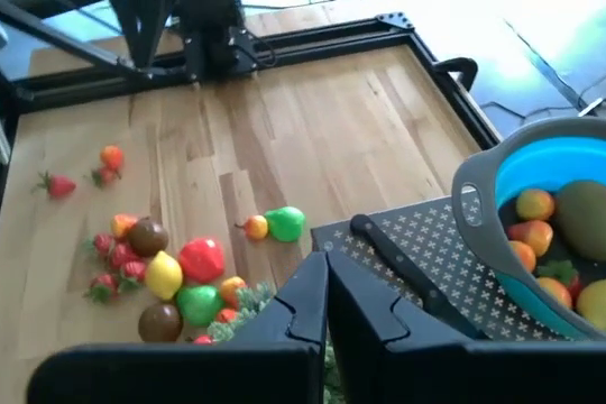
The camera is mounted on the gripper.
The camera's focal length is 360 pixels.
Question: In photo terms, if a rope tied to the blue bowl seen at [561, 150] is pulled rightwards, does the blue bowl seen at [561, 150] move toward the centre or away from the centre?
Answer: away from the centre

Question: Pushing the red strawberry seen at [102, 293] rightward: does that bring it nearer the image centre?
Answer: yes

Question: If the robot grabbed at the view's centre and missed the red strawberry seen at [102, 293], on which side of the red strawberry seen at [102, 293] did that attempt land, right or left?
Answer: right

